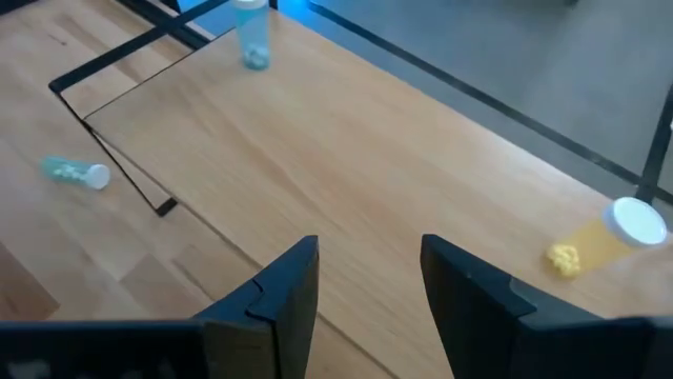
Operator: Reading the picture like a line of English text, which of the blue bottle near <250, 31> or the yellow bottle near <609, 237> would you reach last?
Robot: the yellow bottle
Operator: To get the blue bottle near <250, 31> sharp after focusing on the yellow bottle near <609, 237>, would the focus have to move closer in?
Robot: no
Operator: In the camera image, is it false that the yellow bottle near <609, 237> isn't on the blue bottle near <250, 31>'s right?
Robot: yes
